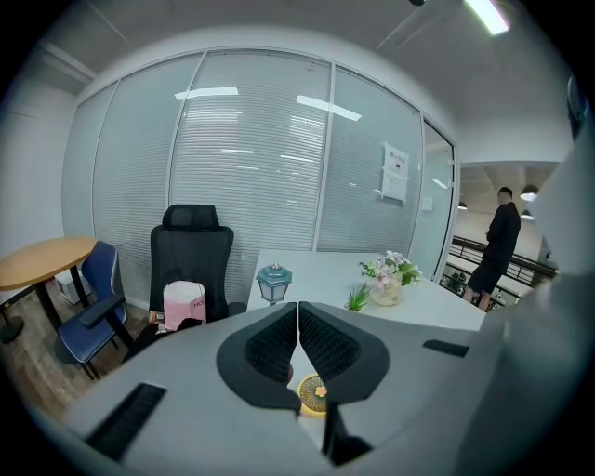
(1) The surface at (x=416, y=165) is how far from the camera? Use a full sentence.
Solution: Looking through the camera, the surface at (x=416, y=165) is about 42.8 inches away.
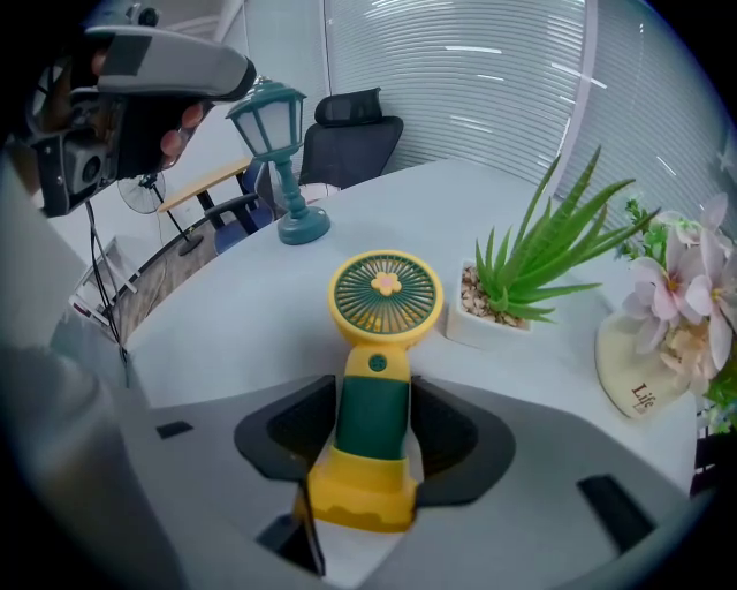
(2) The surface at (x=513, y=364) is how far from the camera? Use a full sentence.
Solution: Looking through the camera, the surface at (x=513, y=364) is about 4.3 inches away.
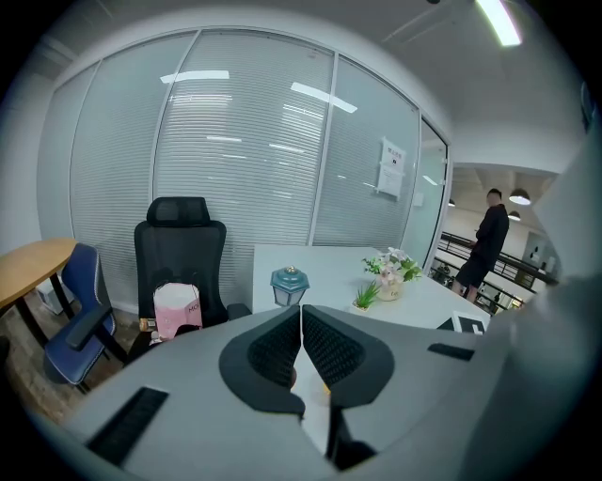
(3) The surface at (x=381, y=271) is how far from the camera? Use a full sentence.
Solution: Looking through the camera, the surface at (x=381, y=271) is about 17.6 inches away.
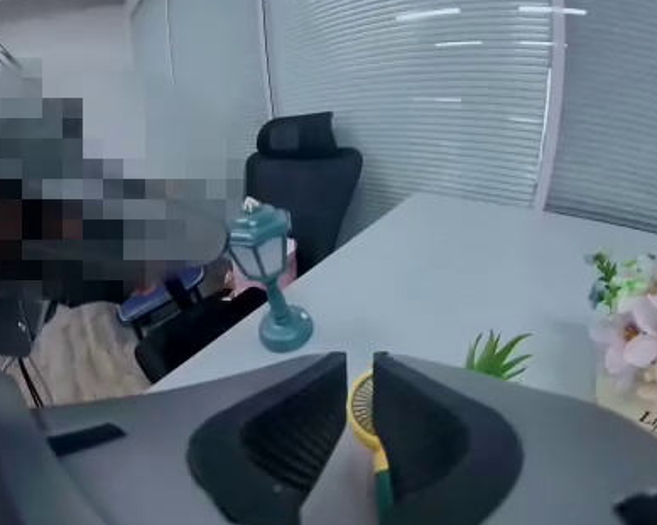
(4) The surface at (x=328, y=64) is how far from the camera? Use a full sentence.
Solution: Looking through the camera, the surface at (x=328, y=64) is about 30.9 inches away.
